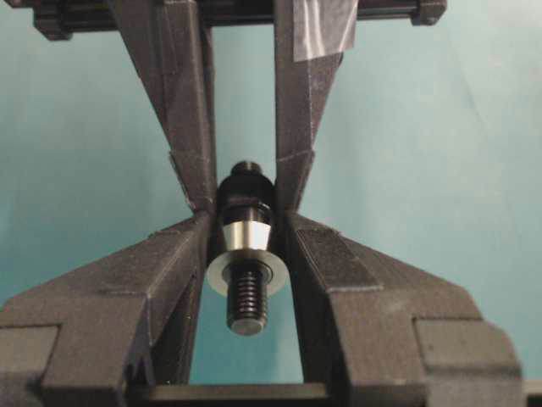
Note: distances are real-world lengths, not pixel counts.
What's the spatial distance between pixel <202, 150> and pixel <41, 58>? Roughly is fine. 18 centimeters
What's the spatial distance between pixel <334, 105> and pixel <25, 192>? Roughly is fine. 15 centimeters
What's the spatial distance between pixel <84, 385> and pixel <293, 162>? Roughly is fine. 7 centimeters
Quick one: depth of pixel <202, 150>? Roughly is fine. 12 centimeters
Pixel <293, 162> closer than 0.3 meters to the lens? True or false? True
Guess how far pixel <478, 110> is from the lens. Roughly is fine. 27 centimeters
